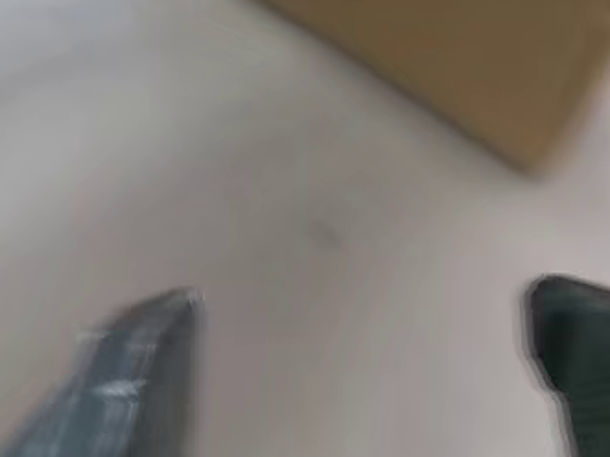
What distance is the point at <104, 397> from the camera at in cm? Just the number.
6.9

The point at <78, 404> — depth in cm? Just the number.
6.8

what is distance of the point at <82, 378> to the camera
I need it in cm. Just the number.
7.2

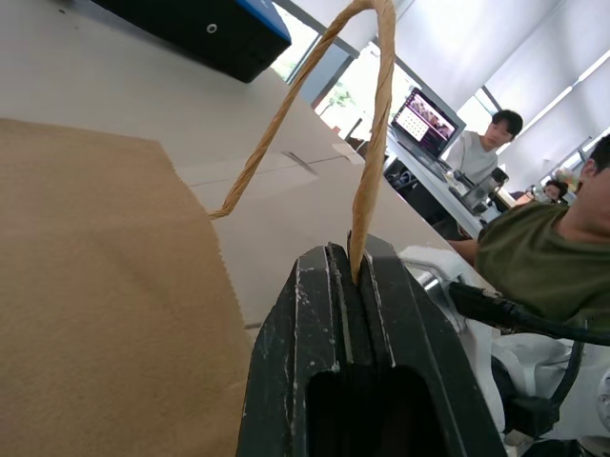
What distance is the point at <583, 371> from the camera at in cm? Just the number.
24.6

The point at <572, 380> — depth in cm? Just the number.
23.3

what is distance of the point at <336, 136> to the camera
I need it in cm. Just the number.
87.7

